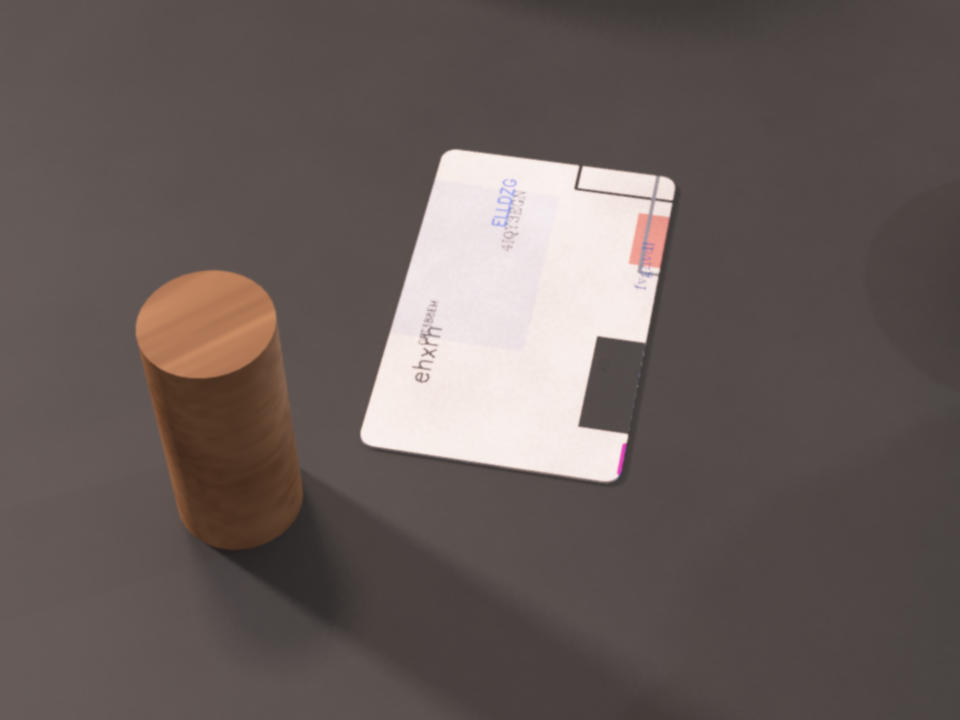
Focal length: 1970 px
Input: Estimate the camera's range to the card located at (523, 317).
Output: 423 millimetres
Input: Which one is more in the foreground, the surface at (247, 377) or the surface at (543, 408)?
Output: the surface at (247, 377)
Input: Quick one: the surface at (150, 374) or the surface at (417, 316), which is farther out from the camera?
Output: the surface at (417, 316)
